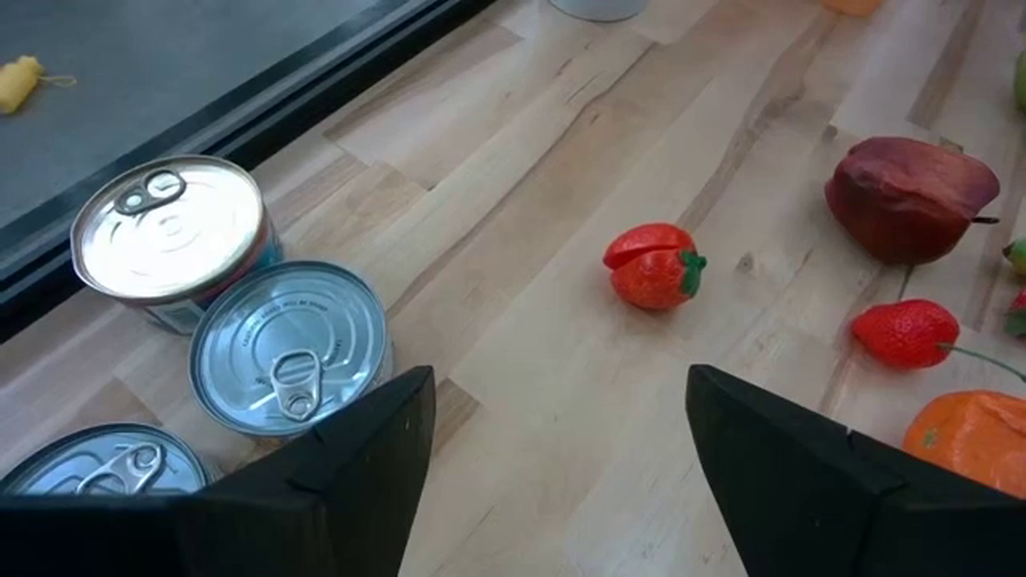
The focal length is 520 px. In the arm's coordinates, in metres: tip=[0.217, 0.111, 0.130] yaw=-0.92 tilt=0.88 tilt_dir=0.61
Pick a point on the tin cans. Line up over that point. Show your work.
Tin cans: at (290, 343)
Where the gripper would land: (526, 499)
Gap right in the picture ≈ -0.107 m
Gap up in the picture ≈ 0.060 m
Picture right, in the arm's axes = (cos(yaw), sin(yaw)) = (cos(-0.92), sin(-0.92)) = (0.606, -0.796)
Picture up, in the arm's axes = (-sin(yaw), cos(yaw)) = (0.796, 0.606)
Move = gap right × picture right + gap up × picture up = -0.107 × (0.606, -0.796) + 0.060 × (0.796, 0.606) = (-0.017, 0.122) m
New position = tip + move = (0.217, 0.111) + (-0.017, 0.122) = (0.200, 0.233) m
Distance to move = √((-0.017)² + 0.122²) = 0.123 m
Lined up before the move (within 0.02 m)? 0.123 ≥ 0.02, so no
